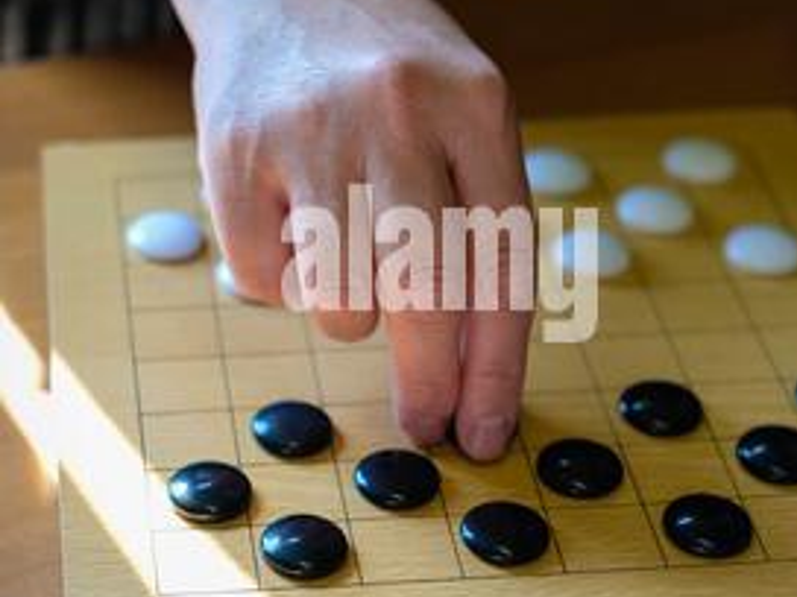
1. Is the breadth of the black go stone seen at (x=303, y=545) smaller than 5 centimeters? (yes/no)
Yes
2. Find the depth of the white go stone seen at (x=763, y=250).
94.1 centimeters
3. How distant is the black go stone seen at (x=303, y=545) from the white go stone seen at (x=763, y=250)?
20.2 centimeters
